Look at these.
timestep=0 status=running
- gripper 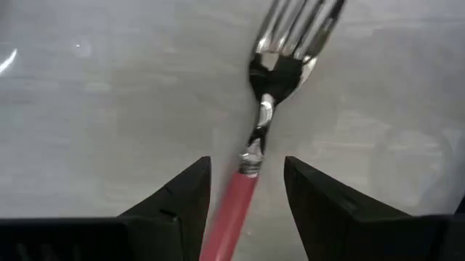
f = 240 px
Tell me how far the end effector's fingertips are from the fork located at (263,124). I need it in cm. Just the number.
3.5
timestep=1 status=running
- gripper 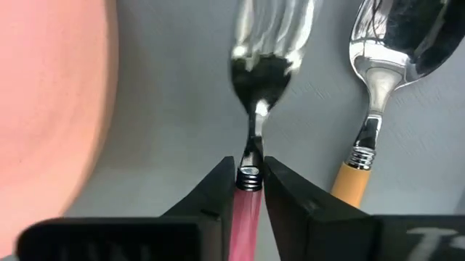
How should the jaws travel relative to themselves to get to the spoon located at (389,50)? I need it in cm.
right by 5.9; up by 5.2; forward by 1.6
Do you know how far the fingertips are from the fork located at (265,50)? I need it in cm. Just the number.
5.4
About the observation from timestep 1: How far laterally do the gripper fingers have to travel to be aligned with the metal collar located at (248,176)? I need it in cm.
left by 0.5
